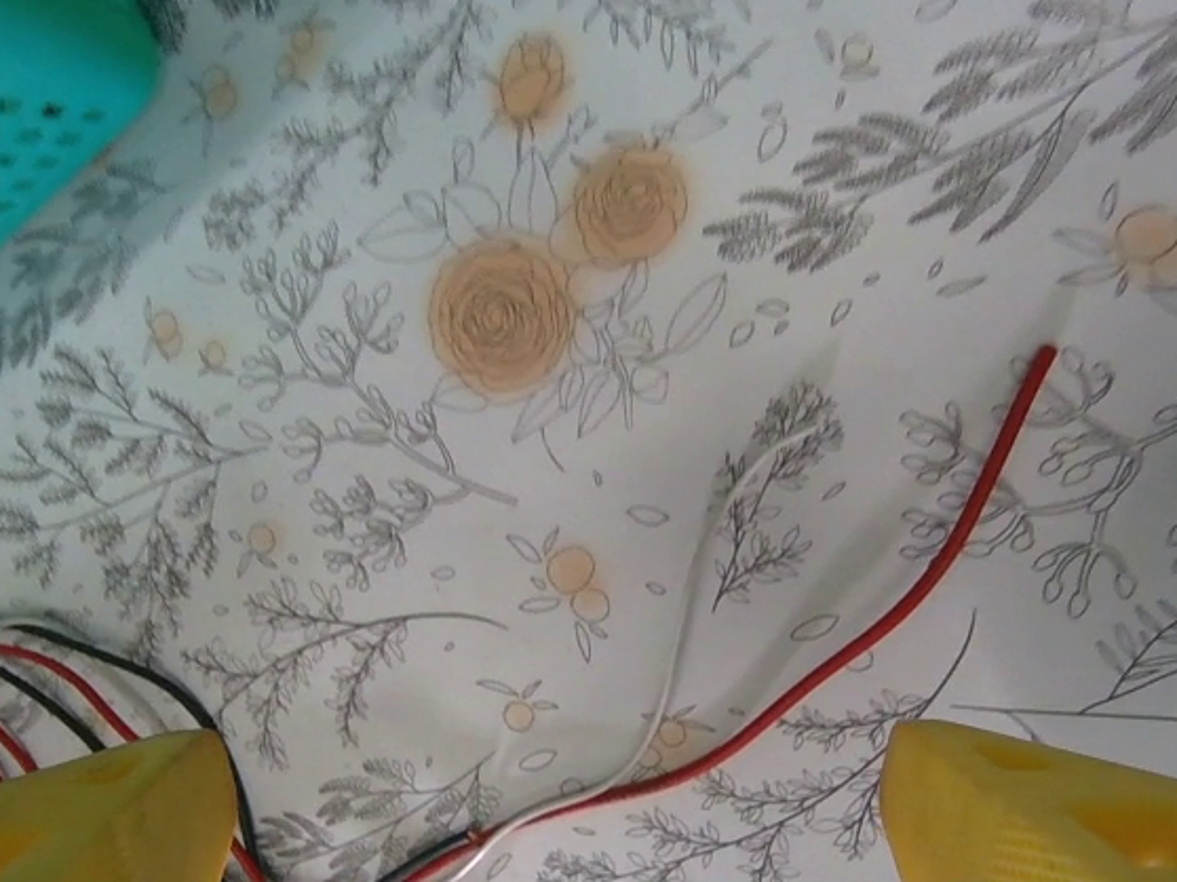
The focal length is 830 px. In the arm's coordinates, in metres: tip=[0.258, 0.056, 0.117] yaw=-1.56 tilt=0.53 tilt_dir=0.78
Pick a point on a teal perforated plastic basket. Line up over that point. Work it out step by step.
Teal perforated plastic basket: pixel (9, 55)
Spot straight below the gripper: (725, 579)
Error right in the picture ≈ -0.142 m
Error up in the picture ≈ 0.119 m
Picture right, in the arm's axes = (cos(yaw), sin(yaw)) = (cos(-1.56), sin(-1.56)) = (0.011, -1.000)
Picture up, in the arm's axes = (-sin(yaw), cos(yaw)) = (1.000, 0.011)
Move = error right × picture right + error up × picture up = -0.142 × (0.011, -1.000) + 0.119 × (1.000, 0.011) = (0.117, 0.143) m
New position = tip + move = (0.258, 0.056) + (0.117, 0.143) = (0.375, 0.199) m
Length of the move = √(0.117² + 0.143²) = 0.185 m
Lined up already (within 0.02 m)? 0.185 ≥ 0.02, so no
